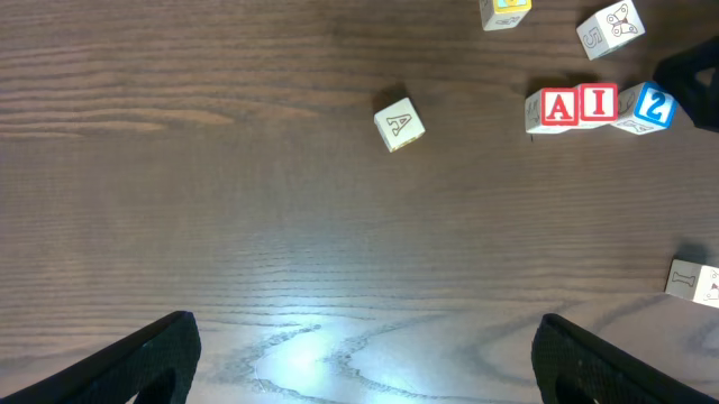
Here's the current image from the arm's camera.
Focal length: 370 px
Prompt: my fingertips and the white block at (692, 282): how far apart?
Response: about 32.6 cm

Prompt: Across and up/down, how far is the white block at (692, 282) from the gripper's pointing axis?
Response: 26.2 cm right and 11.1 cm down

